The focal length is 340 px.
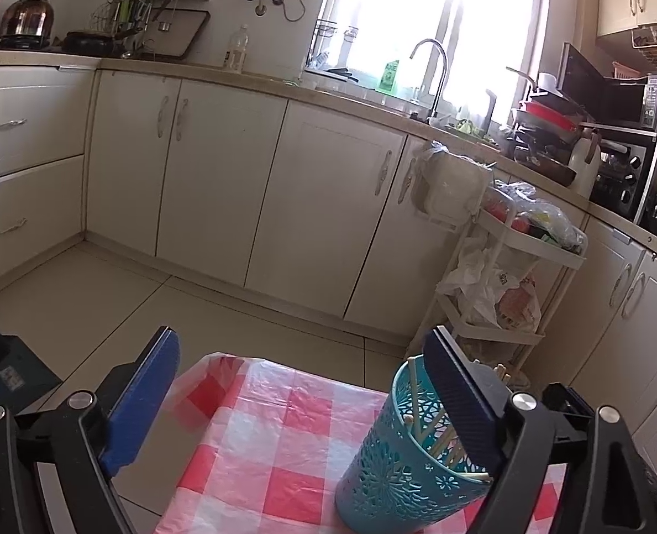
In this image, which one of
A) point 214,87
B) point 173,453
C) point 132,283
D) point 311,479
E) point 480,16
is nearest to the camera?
point 311,479

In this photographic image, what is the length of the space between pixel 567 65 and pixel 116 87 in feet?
5.929

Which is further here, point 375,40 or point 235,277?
point 375,40

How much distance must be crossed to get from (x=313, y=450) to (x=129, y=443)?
0.988 ft

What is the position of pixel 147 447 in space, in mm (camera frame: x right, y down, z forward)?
(-399, 425, 620)

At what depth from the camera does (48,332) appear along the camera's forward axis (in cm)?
75.1

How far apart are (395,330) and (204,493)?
3.447ft

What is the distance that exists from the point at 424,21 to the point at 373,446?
173.9cm

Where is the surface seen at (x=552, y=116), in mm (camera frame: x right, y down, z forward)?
(903, -562, 1034)

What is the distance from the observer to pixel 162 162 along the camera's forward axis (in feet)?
3.370

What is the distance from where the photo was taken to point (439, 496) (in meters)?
0.185

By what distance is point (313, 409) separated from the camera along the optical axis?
0.384m

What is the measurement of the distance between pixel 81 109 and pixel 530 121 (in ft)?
5.737

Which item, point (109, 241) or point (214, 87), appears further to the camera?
point (109, 241)

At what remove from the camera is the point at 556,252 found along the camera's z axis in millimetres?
779

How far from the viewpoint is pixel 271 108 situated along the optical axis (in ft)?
3.080

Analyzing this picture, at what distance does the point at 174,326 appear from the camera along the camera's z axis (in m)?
1.010

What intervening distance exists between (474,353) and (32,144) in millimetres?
1583

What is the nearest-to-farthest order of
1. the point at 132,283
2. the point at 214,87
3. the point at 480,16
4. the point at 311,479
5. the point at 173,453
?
the point at 311,479, the point at 173,453, the point at 214,87, the point at 132,283, the point at 480,16

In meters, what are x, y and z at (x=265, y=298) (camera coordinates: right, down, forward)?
(-0.228, 0.117, 1.228)

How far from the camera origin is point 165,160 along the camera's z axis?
3.361ft

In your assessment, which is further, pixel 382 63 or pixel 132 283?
pixel 382 63

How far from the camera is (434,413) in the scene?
0.297 metres
